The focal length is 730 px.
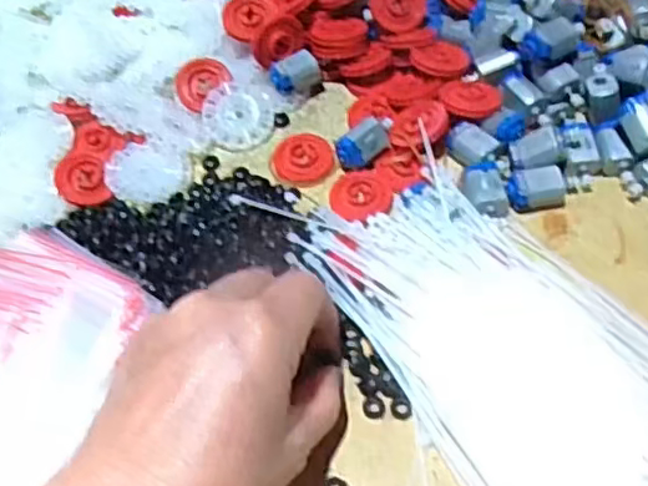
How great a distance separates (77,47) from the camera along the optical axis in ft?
1.412

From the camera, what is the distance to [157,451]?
0.235 metres

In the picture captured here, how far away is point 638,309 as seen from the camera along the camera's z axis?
0.341 meters

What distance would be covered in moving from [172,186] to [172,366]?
159 mm

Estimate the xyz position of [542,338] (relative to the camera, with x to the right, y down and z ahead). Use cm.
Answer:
(9.8, 4.3, 32.9)

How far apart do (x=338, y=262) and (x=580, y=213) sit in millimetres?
129

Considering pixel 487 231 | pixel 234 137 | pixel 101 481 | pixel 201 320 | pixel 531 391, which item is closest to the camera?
pixel 101 481

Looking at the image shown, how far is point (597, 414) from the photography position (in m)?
0.307

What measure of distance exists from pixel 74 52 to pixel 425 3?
0.682 ft

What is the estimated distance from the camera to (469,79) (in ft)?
1.352

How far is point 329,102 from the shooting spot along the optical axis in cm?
42.9

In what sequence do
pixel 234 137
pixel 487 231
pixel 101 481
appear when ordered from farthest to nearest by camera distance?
pixel 234 137 > pixel 487 231 > pixel 101 481

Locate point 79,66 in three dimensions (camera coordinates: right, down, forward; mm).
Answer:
(-142, -103, 424)

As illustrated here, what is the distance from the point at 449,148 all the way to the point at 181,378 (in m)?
0.208

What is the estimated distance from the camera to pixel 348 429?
1.039 feet

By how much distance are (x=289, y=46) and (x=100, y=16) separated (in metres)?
0.120

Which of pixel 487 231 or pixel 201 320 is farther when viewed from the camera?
pixel 487 231

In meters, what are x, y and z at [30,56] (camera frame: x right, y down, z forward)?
(-0.172, -0.109, 0.427)

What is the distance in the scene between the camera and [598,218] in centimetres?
37.1

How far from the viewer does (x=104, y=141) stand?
15.96 inches

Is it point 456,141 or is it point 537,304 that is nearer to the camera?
point 537,304

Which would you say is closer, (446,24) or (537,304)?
(537,304)

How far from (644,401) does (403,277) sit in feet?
0.374
